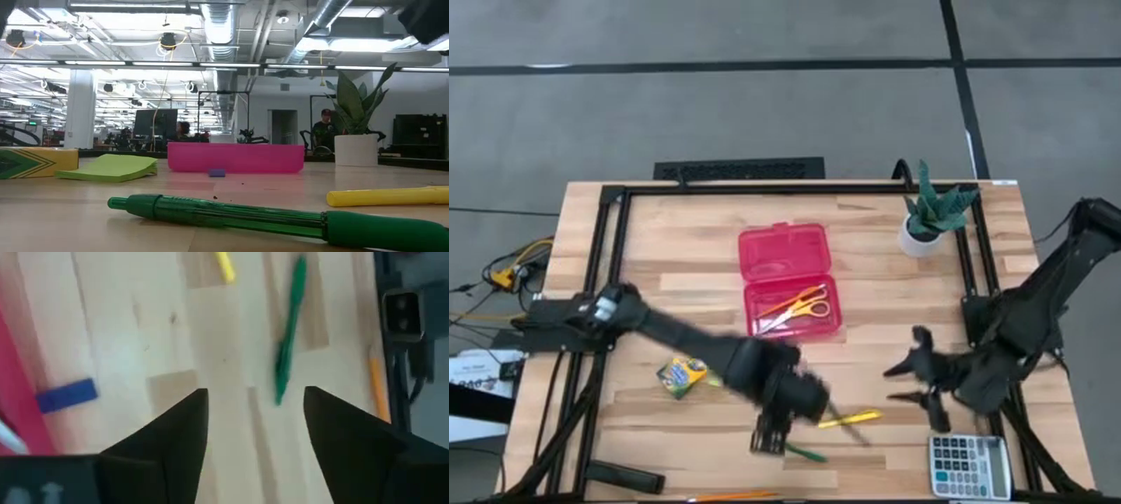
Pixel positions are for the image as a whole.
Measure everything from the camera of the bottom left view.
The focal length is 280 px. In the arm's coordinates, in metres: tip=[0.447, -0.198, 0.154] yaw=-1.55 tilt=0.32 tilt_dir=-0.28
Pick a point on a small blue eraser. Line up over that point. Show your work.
Small blue eraser: at (66, 394)
Going straight down, the gripper lands at: (225, 364)
Gap right in the picture: about -0.142 m
Gap up in the picture: about -0.024 m
Picture right, in the arm's axes = (cos(yaw), sin(yaw)) = (cos(-1.55), sin(-1.55)) = (0.021, -1.000)
Picture up, in the arm's axes = (-sin(yaw), cos(yaw)) = (1.000, 0.021)
Move = gap right * picture right + gap up * picture up = -0.142 * (0.021, -1.000) + (-0.024) * (1.000, 0.021) = (-0.027, 0.141) m
New position = tip + move = (0.447, -0.198) + (-0.027, 0.141) = (0.420, -0.057) m
Distance to move = sqrt((-0.027)^2 + 0.141^2) = 0.144 m
Lined up to begin with (within 0.02 m)? 0.144 >= 0.02, so no
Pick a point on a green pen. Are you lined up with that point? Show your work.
Green pen: at (290, 330)
Going straight down, the gripper lands at: (225, 364)
Gap right in the picture: about 0.060 m
Gap up in the picture: about 0.031 m
Picture right, in the arm's axes = (cos(yaw), sin(yaw)) = (cos(-1.55), sin(-1.55)) = (0.021, -1.000)
Picture up, in the arm's axes = (-sin(yaw), cos(yaw)) = (1.000, 0.021)
Move = gap right * picture right + gap up * picture up = 0.060 * (0.021, -1.000) + 0.031 * (1.000, 0.021) = (0.032, -0.059) m
New position = tip + move = (0.447, -0.198) + (0.032, -0.059) = (0.479, -0.257) m
Distance to move = sqrt(0.032^2 + (-0.059)^2) = 0.067 m
Lined up (within 0.02 m)? 0.067 >= 0.02, so no
